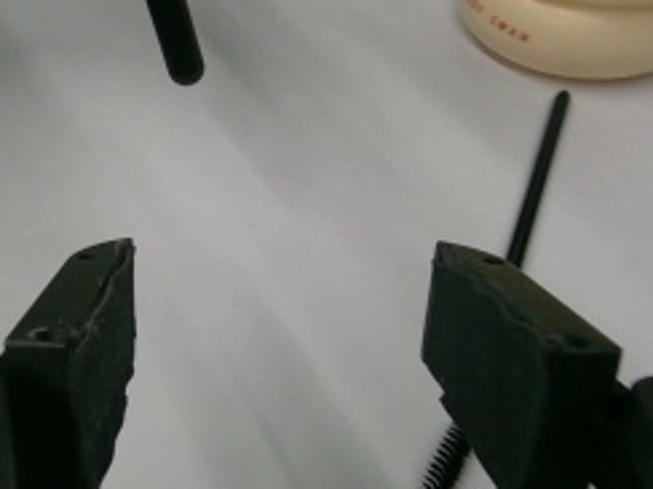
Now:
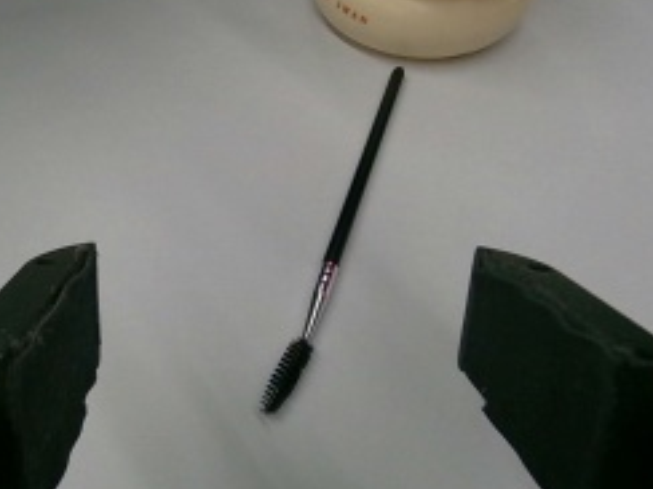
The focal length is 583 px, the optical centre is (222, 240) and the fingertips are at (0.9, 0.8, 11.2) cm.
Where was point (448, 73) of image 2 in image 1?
[625, 97]
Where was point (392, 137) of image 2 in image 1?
[555, 166]
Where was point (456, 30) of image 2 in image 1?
[637, 47]
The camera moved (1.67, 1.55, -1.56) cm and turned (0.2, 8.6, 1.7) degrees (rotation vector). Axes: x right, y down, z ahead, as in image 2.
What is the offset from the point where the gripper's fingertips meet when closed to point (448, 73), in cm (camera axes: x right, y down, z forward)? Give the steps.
Same point in image 1: (625, 97)
Lens distortion: small
Without the rotation = (625, 97) rotated by (-0.2, -8.6, -1.7) degrees = (503, 101)
Parallax in x = 503 - 448 = 55 px
Pixels from centre = 503 - 222 = 281 px
Depth = (focal length · move right - pixels from centre · move ahead) / parallax = (583 · 1.67 - 281 · (-1.56)) / 55 = (973.61 - (-438.36)) / 55 = 1411.97 / 55 = 25.7 cm
Right of the camera = (x - centre x) · depth / focal length = (448 - 222) · 25.7 / 583 = 10.0 cm
Down from the camera = (y - centre y) · depth / focal length = (73 - 240) · 25.7 / 583 = -7.4 cm
Offset = (right, down, depth) - fingertips = (10.0, -7.4, 25.7) - (0.9, 0.8, 11.2) = (9.1, -8.2, 14.5) cm
Would closing now pinch that exact spot? no
